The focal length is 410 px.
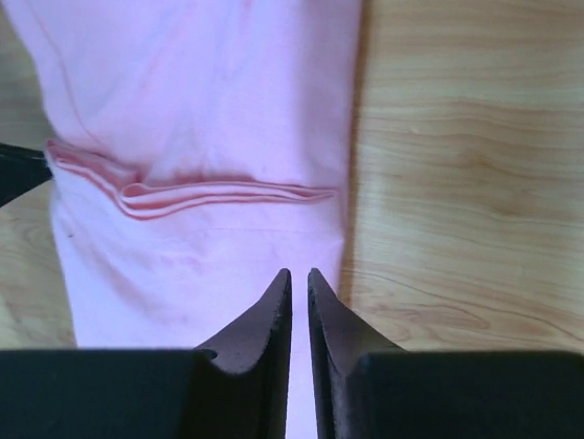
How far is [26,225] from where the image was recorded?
1.121 feet

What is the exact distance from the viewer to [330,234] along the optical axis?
18.5cm

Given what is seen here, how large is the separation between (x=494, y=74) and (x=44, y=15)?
23.4cm

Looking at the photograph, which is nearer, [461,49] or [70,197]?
[461,49]

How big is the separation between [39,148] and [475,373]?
0.335 meters

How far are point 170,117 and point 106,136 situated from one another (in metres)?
0.050

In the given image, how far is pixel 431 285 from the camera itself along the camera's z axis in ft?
0.599

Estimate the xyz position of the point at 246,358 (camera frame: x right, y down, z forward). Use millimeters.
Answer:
(-8, 24, 70)

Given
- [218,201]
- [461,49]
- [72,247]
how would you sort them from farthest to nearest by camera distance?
[72,247]
[218,201]
[461,49]

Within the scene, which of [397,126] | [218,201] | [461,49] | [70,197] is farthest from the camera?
[70,197]

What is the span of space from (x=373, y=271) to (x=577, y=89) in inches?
4.30

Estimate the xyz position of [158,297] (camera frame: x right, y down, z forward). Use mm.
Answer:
(-84, 49, 256)

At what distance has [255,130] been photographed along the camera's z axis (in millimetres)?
176

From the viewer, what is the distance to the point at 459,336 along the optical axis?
0.184 meters

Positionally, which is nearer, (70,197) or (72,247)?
(70,197)

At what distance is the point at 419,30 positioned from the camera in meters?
0.150

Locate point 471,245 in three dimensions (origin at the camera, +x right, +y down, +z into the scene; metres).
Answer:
(0.075, 0.011, 0.168)

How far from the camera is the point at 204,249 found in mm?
219

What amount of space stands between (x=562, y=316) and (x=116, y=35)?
0.244 metres

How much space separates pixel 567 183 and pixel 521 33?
56 mm

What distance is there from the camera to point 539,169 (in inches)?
5.75

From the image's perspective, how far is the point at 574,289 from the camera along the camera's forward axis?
0.504 ft
